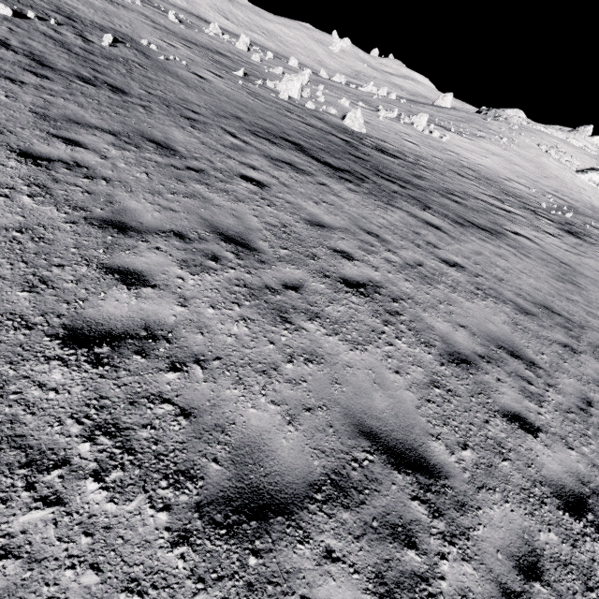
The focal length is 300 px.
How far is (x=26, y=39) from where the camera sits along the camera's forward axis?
9.64 metres

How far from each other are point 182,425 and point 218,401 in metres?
0.40

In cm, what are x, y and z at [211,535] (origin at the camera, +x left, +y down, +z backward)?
(65, 173, -220)

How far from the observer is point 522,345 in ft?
20.5

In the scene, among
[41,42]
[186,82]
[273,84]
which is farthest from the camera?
[273,84]

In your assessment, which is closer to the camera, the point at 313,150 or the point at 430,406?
the point at 430,406

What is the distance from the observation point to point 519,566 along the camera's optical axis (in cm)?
283

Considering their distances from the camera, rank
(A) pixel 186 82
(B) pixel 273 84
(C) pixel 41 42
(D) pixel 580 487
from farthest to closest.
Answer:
(B) pixel 273 84
(A) pixel 186 82
(C) pixel 41 42
(D) pixel 580 487

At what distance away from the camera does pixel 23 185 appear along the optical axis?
435 cm

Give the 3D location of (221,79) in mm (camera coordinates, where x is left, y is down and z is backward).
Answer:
(4538, -12798, -17391)

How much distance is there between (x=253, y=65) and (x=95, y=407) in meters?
35.5

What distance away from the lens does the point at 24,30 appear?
10.3 meters

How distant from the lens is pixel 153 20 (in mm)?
26156

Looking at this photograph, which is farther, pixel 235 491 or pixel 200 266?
pixel 200 266

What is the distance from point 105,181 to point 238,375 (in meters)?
4.40

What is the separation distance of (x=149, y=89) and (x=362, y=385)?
12.3 meters

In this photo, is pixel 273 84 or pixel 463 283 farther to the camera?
pixel 273 84

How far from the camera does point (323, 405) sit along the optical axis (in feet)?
11.1

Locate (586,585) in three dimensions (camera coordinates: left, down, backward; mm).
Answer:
(-2804, 2795, -2928)

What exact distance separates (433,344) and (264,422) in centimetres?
339

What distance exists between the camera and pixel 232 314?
155 inches

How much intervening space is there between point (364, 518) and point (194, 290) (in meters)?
3.17

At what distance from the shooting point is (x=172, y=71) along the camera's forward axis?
551 inches
